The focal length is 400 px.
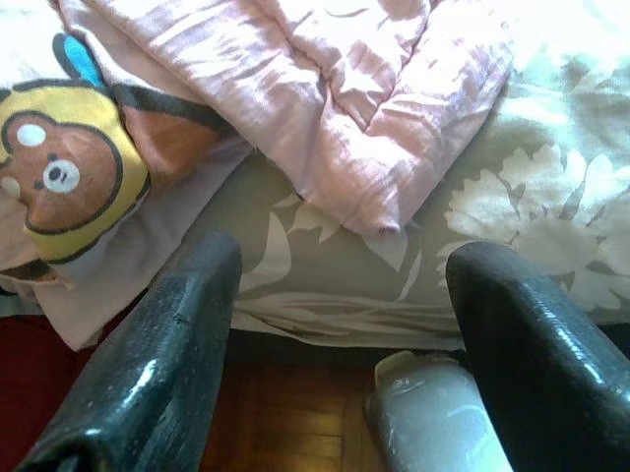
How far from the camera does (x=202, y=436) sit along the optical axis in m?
0.069

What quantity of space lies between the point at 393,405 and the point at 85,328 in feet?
0.587

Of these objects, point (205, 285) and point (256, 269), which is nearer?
point (205, 285)

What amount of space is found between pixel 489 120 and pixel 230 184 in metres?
0.143

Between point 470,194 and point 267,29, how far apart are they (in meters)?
0.130

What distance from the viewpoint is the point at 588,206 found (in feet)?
0.623

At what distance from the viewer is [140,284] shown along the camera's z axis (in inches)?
9.21

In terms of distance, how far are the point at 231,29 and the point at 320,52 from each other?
43mm

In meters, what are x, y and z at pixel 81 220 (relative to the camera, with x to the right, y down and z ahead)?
(-0.097, -0.006, 0.163)

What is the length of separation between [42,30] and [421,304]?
234 mm

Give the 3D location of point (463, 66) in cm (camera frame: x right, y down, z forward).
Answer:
(7.4, -8.3, 19.0)

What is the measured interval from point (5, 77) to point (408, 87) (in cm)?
17.6

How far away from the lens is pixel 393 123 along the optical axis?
184mm

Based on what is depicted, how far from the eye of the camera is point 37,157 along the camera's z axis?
0.156m

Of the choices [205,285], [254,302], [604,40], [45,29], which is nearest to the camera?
[205,285]

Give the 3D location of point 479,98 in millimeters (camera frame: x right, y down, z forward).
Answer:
(83, -68, 191)

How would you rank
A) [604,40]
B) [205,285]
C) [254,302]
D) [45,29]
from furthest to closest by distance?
[254,302] > [604,40] > [45,29] > [205,285]

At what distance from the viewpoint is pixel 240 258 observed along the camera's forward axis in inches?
3.95

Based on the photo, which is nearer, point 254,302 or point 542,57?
point 542,57

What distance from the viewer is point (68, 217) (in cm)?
16.0

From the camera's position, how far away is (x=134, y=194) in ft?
0.575

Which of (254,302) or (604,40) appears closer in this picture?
(604,40)

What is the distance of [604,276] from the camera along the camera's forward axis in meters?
0.192
